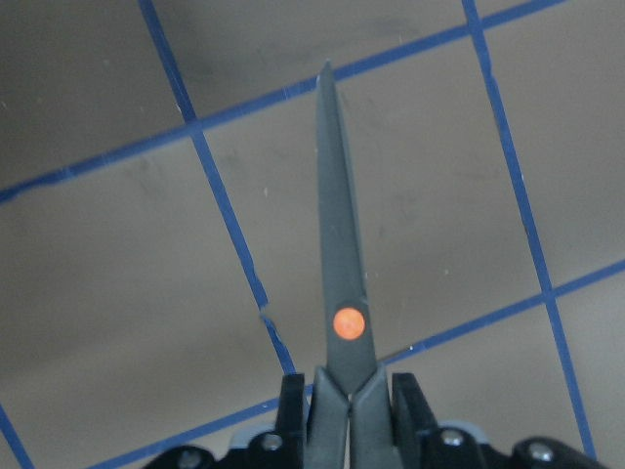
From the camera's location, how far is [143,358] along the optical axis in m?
0.381

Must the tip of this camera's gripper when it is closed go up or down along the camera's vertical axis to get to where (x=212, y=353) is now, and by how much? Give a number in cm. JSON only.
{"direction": "down", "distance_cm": 4.2}

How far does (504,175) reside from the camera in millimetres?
386

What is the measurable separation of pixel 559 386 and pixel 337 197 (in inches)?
15.01

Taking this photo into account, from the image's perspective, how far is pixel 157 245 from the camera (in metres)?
0.369

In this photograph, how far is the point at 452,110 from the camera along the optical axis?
37.4 cm

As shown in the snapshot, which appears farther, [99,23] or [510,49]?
[510,49]

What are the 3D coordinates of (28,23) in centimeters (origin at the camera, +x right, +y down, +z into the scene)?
(-21.2, -15.8, 33.5)

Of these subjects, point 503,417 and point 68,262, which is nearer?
point 68,262

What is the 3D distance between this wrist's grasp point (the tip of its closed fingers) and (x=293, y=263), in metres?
0.225

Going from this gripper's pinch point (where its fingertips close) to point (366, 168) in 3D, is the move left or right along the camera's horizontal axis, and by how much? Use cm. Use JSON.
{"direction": "right", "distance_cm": 3.2}

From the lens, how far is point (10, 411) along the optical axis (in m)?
0.378

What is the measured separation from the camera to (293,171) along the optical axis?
14.55 inches

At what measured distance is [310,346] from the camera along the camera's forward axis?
39.3 centimetres

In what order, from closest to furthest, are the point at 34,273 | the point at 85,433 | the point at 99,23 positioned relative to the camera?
1. the point at 99,23
2. the point at 34,273
3. the point at 85,433

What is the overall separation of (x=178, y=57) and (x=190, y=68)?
1.3 cm

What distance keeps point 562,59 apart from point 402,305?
0.803ft

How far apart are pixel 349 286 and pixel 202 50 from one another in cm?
27.8

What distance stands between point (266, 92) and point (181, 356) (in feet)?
0.752

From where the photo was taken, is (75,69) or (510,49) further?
(510,49)

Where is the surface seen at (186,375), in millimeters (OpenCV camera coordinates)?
(-109, 119, 387)

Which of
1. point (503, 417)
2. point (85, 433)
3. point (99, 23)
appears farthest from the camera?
point (503, 417)

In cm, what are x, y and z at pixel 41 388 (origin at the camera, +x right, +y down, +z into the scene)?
(-22.7, 12.7, 37.7)

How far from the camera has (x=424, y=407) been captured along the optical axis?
13.1 cm

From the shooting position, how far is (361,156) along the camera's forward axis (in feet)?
1.223

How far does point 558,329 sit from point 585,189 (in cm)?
12.8

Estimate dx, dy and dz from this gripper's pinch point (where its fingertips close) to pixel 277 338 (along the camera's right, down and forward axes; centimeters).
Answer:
(-4.3, 3.0, 22.9)
